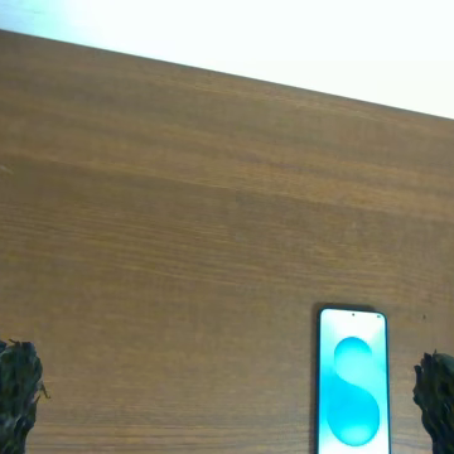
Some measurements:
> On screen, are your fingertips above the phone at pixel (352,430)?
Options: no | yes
yes
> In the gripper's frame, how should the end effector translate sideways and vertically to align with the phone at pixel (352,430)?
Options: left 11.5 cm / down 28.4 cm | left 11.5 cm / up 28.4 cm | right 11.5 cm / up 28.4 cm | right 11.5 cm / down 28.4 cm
right 11.5 cm / down 28.4 cm
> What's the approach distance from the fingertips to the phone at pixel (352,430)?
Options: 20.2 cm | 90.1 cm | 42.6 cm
20.2 cm
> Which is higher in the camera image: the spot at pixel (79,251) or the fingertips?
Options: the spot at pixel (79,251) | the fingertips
the spot at pixel (79,251)
